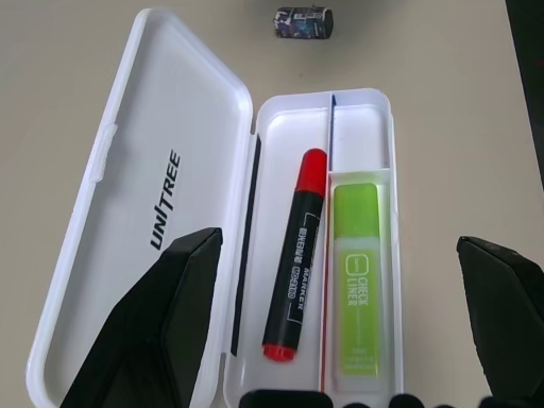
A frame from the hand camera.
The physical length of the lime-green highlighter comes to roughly 114 mm.
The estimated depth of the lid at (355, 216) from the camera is 236 mm.
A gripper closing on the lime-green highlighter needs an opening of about 24 mm.
